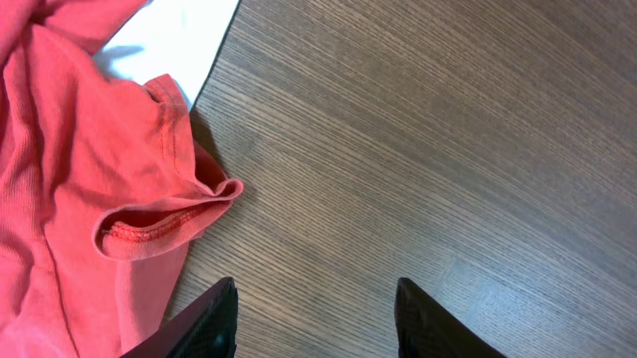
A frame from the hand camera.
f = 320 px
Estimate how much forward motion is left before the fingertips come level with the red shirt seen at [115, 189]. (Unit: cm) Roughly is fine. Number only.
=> 9
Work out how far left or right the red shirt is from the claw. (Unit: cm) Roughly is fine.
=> left 11
